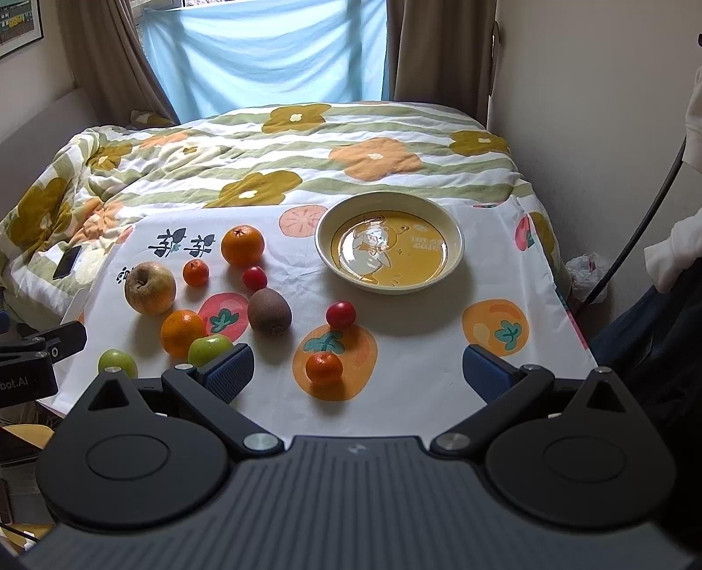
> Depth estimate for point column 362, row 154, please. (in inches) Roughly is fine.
about 40 inches
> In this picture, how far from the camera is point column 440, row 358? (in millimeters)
about 345 millimeters
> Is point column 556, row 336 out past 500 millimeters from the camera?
no
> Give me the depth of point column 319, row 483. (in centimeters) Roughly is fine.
about 5 centimeters
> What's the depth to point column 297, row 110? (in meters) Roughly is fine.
about 1.27 meters
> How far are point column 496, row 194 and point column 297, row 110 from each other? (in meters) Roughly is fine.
about 0.90 meters
